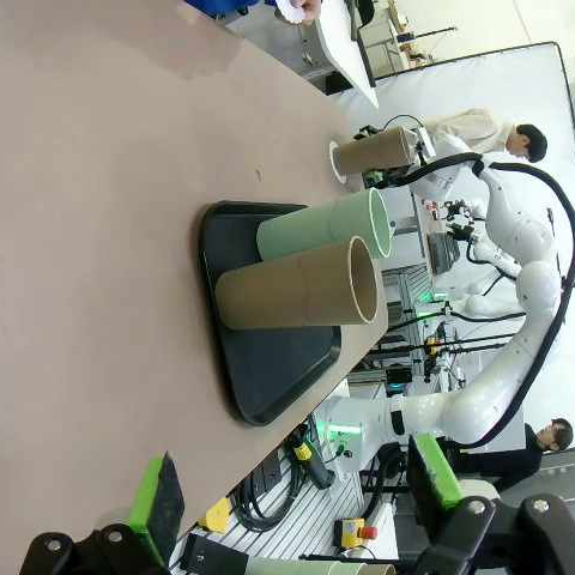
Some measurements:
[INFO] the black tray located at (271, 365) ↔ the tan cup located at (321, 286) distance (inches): 7
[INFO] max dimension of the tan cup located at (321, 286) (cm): 17
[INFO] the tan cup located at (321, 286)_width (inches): 3
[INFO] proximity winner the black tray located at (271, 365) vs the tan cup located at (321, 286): tan cup
